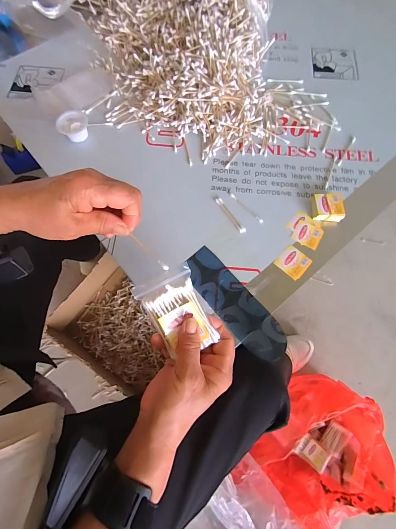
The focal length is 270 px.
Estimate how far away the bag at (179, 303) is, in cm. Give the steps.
Edge pixels: (165, 271), (207, 347)
True size ≈ 9.1 cm
Size in pixels = sqrt((207 - 165)^2 + (347 - 271)^2) = 87 px
Depth = focal length * true size / size in pixels = 270 * 9.1 / 87 = 28.2 cm
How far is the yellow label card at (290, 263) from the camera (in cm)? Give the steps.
Edge pixels: (280, 253), (304, 272)
True size ≈ 4.8 cm
Size in pixels = sqrt((304 - 280)^2 + (272 - 253)^2) = 31 px
Depth = focal length * true size / size in pixels = 270 * 4.8 / 31 = 41.8 cm
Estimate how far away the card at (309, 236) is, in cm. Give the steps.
Edge pixels: (292, 231), (320, 242)
True size ≈ 4.8 cm
Size in pixels = sqrt((320 - 292)^2 + (242 - 231)^2) = 30 px
Depth = focal length * true size / size in pixels = 270 * 4.8 / 30 = 43.2 cm
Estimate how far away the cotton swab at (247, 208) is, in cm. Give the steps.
Edge pixels: (228, 193), (262, 222)
True size ≈ 7.7 cm
Size in pixels = sqrt((262 - 228)^2 + (222 - 193)^2) = 45 px
Depth = focal length * true size / size in pixels = 270 * 7.7 / 45 = 46.2 cm
